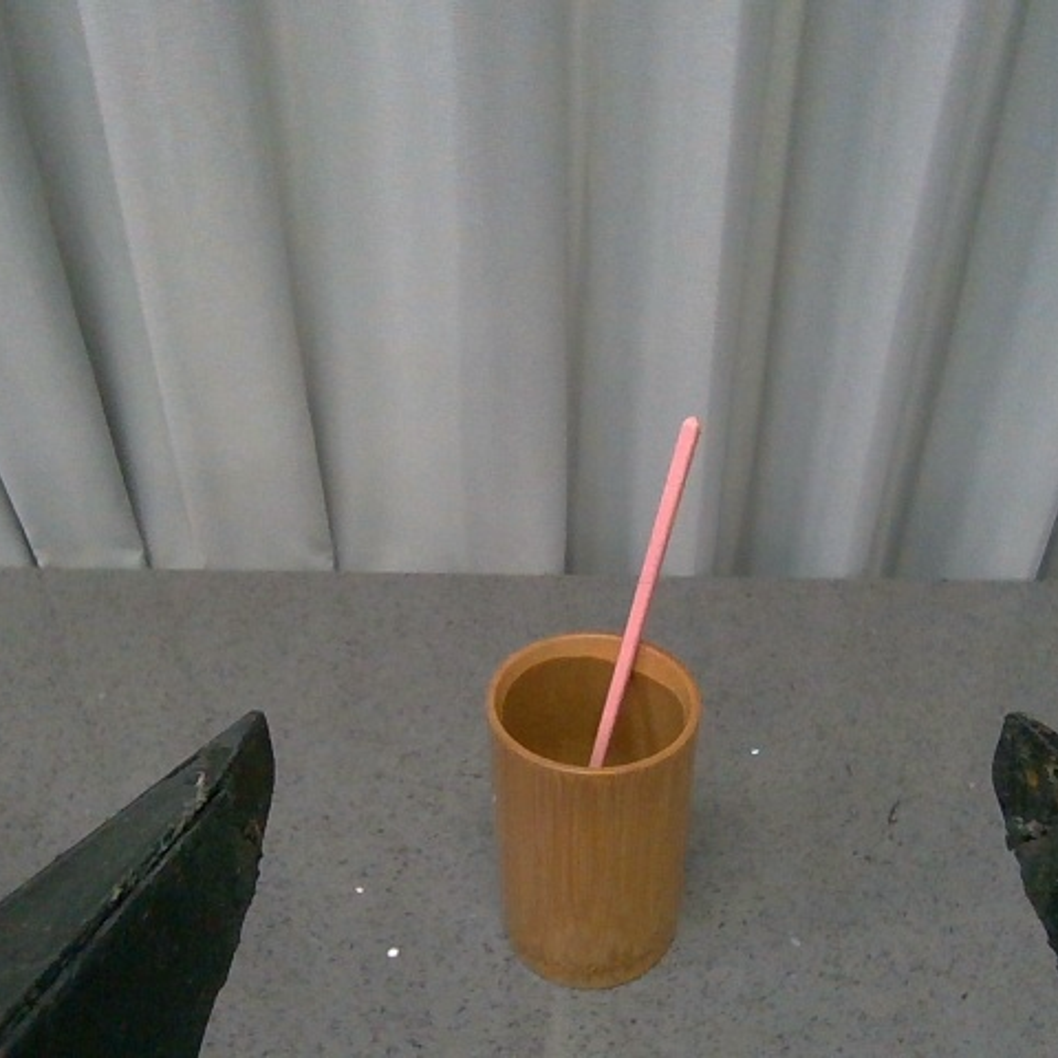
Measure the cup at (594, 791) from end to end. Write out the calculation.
True size ≈ 14.8 cm
Edge pixels: (594, 633), (594, 986)
Size in pixels = 986 - 633 = 353 px
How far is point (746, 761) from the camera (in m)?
0.485
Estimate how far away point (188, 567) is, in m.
0.655
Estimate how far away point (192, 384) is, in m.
0.563
